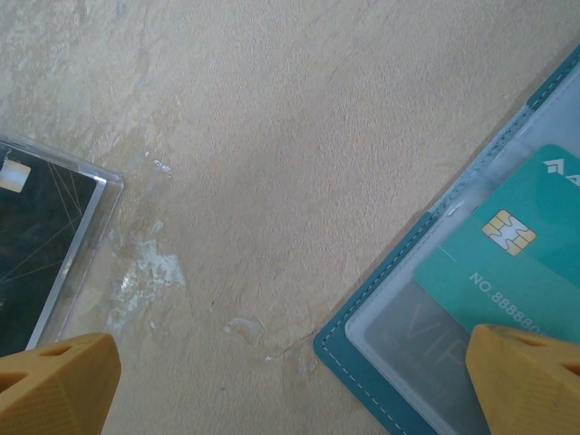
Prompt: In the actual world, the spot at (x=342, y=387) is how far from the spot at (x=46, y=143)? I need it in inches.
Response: ~7.3 in

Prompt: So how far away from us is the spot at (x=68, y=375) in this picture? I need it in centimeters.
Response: ~7.5 cm

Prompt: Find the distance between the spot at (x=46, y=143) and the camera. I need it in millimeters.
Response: ~183 mm

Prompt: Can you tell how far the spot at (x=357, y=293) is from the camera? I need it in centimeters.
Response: ~11.4 cm

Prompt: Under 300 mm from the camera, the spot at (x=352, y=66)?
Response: Yes

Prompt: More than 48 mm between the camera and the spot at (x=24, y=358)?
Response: Yes

